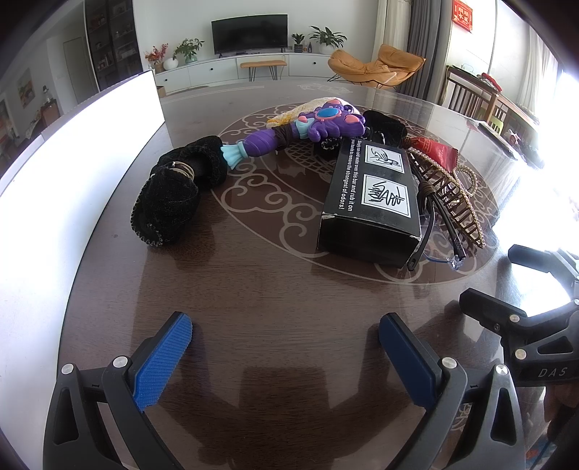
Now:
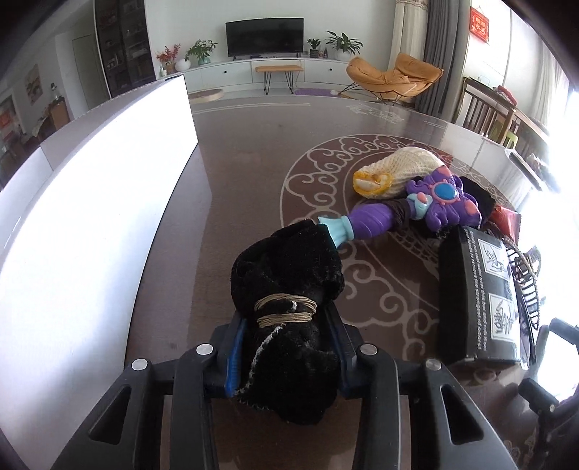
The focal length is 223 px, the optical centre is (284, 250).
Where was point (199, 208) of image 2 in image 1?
[153, 159]
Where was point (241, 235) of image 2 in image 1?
hidden
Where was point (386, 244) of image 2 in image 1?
[284, 164]
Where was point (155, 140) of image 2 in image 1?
[125, 114]
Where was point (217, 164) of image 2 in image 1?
[174, 132]
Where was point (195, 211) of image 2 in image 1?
[150, 161]
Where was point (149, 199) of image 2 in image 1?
[118, 153]
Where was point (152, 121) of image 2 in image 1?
[124, 101]
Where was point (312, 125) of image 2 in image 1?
[258, 100]
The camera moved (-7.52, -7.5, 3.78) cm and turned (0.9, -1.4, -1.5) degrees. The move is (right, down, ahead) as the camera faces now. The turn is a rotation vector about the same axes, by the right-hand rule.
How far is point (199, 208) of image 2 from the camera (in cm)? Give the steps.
Same point in image 1: (153, 159)
Lens distortion: too large to triangulate
Depth by eye ≈ 19.3 cm
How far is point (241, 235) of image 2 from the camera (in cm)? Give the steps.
Same point in image 1: hidden, so can't triangulate
Depth by eye ≈ 17.4 cm
